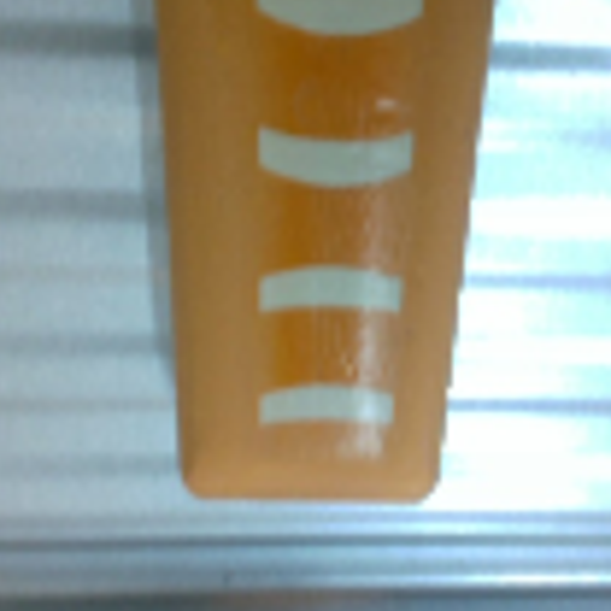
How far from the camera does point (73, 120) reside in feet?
0.531

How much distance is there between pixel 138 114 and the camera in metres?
0.162

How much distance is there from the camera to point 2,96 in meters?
0.160

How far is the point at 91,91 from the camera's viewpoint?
160mm

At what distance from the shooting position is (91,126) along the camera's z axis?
0.162m

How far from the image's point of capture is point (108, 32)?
15.5 centimetres
